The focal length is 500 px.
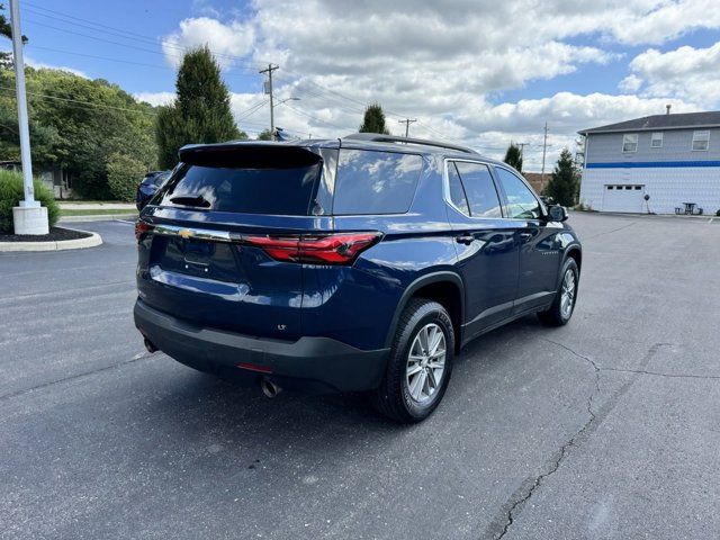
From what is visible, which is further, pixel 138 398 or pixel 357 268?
pixel 138 398

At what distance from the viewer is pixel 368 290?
9.35 ft

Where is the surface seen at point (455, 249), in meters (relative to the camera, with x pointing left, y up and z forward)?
(-0.68, 0.15, 3.57)

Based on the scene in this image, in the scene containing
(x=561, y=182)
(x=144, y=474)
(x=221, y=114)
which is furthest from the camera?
(x=561, y=182)

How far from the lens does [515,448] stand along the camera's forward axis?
10.2ft

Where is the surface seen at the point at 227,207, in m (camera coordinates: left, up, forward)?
(0.79, 0.37, 2.99)

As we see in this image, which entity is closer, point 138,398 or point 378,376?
point 378,376

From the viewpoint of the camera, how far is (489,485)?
107 inches

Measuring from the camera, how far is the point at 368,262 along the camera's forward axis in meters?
2.85

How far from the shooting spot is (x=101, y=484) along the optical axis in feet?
8.74

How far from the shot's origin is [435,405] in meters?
3.56

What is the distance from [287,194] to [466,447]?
6.22 feet

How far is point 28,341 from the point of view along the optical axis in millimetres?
4867

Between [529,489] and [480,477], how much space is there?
0.85ft

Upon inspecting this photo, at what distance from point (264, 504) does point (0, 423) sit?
2.02 metres

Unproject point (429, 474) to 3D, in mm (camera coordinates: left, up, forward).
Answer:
(-392, -1158, 2832)

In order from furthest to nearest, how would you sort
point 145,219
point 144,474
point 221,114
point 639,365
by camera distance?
point 221,114
point 639,365
point 145,219
point 144,474

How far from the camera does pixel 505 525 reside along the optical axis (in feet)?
7.91

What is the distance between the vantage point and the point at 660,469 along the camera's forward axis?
114 inches

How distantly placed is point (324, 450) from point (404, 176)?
6.03 feet

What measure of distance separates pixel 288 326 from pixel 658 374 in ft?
11.4

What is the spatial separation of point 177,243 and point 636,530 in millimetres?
2932

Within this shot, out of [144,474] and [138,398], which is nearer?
[144,474]
